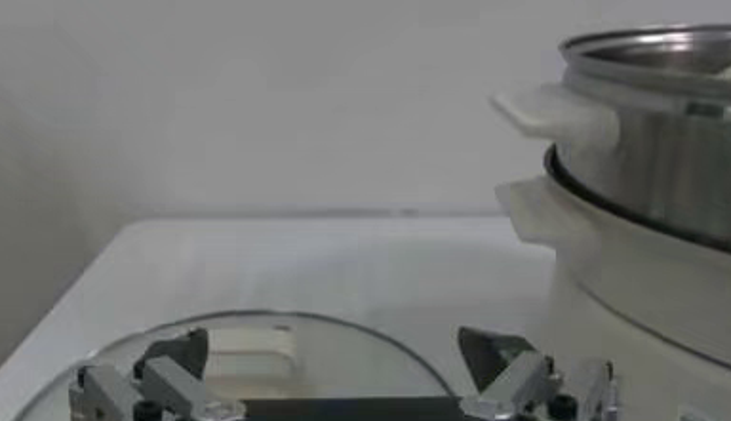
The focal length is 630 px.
- farther target (the point at (77, 332), the point at (280, 376)): point at (77, 332)
- distance from camera to the point at (383, 180) (centimeters): 71
- the point at (79, 313) depth (from camera) (centimeters): 51
- depth of the point at (217, 284) (centimeters): 56
- camera-nearest of the point at (589, 40) and the point at (631, 324): point at (631, 324)
- the point at (79, 313) distance from the point at (217, 284) (centimeters): 12
- the point at (383, 180) to the point at (589, 40) straight line (centimeters): 32
